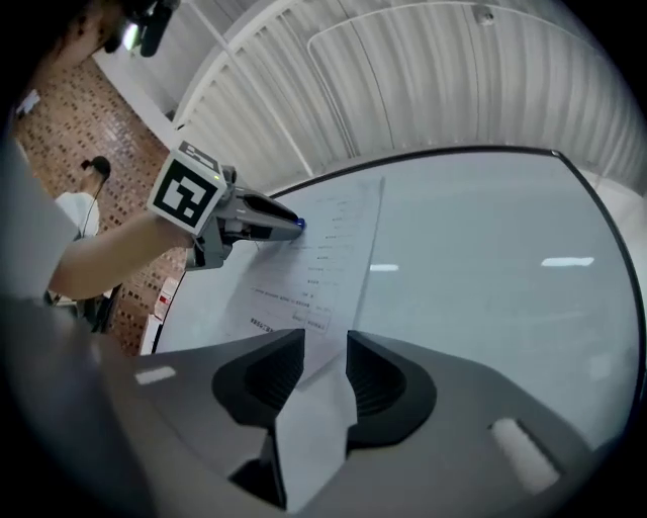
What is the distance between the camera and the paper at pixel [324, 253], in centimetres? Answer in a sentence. The z-distance from the camera to the paper at pixel [324, 253] is 17.7 cm.
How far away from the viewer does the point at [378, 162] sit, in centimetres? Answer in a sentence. The point at [378, 162] has a depth from the camera of 21.6 cm.
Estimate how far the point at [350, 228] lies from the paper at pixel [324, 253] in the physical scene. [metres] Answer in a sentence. A string stretched from the paper at pixel [324, 253] to the point at [350, 228] would measure 0.043 m.
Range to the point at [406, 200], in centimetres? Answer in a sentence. Seen from the camera, the point at [406, 200] lies at a depth of 15.5 cm.
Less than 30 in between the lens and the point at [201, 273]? yes
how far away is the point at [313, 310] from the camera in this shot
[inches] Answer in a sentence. Relative to the camera, the point at [313, 310] sits at a depth of 5.7 in.
